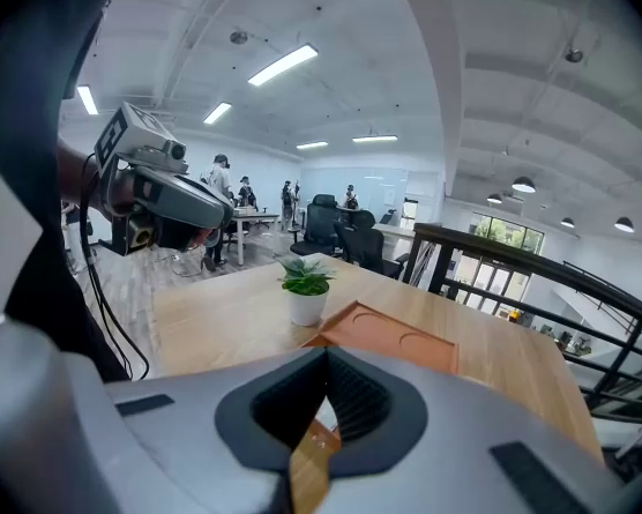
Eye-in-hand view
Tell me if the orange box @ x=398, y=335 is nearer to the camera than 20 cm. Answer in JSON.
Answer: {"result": false}
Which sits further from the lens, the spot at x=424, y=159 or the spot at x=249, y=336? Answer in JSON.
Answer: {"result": "spot at x=424, y=159"}
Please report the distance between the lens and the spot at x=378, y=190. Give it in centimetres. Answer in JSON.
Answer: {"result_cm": 491}
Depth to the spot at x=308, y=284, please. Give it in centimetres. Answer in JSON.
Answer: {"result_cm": 40}
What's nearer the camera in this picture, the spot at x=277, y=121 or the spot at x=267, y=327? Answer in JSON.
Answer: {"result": "spot at x=267, y=327"}
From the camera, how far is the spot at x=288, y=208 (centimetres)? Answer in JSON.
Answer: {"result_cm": 567}
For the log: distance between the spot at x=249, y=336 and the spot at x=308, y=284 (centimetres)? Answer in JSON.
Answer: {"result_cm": 18}
